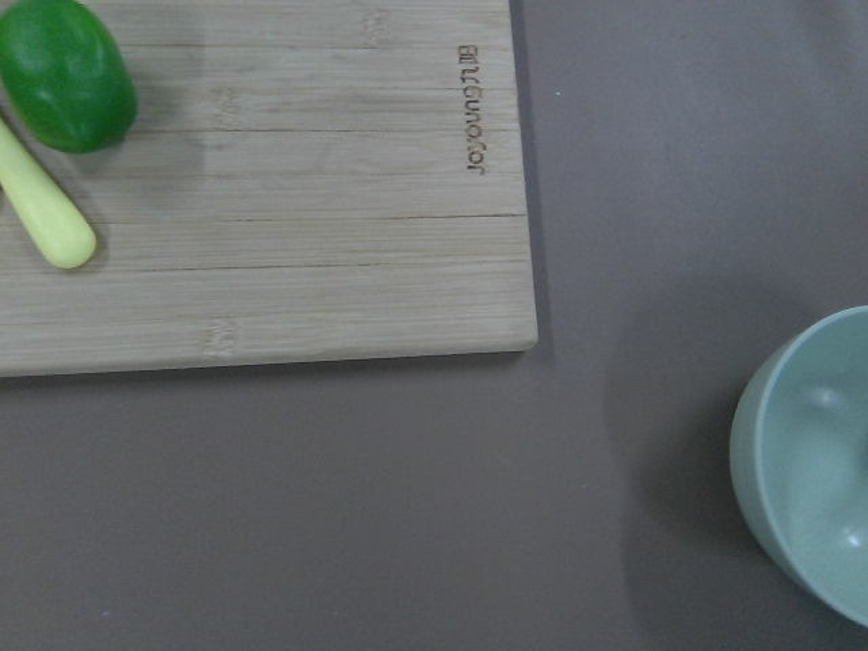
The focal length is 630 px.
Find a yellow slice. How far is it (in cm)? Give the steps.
Position in the image: (46, 217)
Opposite edges: (16, 212), (54, 181)
Size in pixels = √((54 - 16)² + (212 - 181)²) = 49 px
Actual size ≈ 2.0 cm
Distance = focal length × actual size / size in pixels = 630 × 2.0 / 49 = 25.7 cm
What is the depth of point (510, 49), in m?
0.324
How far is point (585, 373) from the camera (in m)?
0.310
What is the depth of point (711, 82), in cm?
35.3
